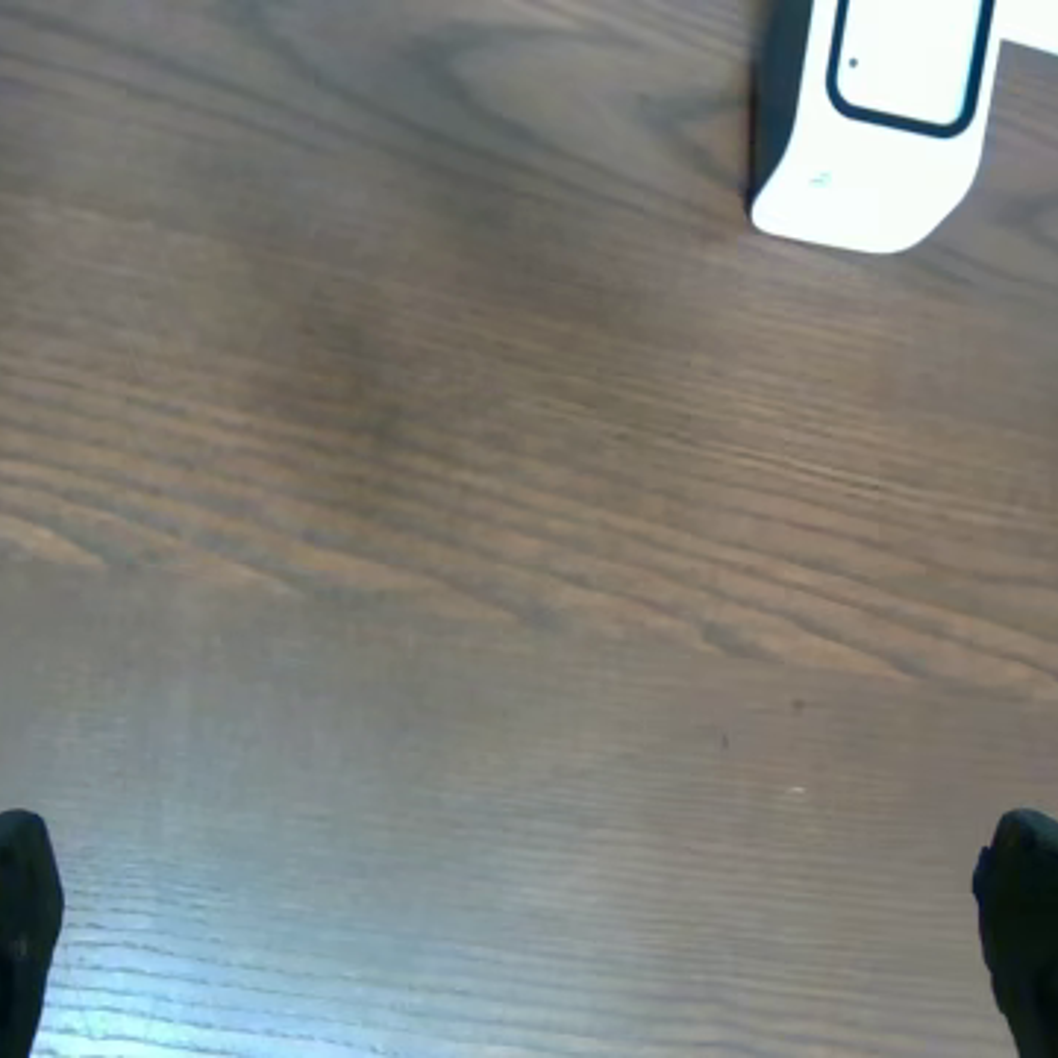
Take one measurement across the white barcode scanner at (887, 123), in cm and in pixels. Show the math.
Actual span ≈ 9.7 cm
Opposite edges: (757, 118), (983, 128)
Apparent span = √((983 - 757)² + (128 - 118)²) = 226 px
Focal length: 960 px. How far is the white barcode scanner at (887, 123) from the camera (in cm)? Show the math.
Depth = focal length · actual span / apparent span = 960 · 9.7 / 226 = 41.2 cm
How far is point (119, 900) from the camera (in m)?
0.342
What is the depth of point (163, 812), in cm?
35.0
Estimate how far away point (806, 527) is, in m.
0.431
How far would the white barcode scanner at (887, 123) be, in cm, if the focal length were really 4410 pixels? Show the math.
Depth = focal length · actual span / apparent span = 4410 · 9.7 / 226 = 189.3 cm
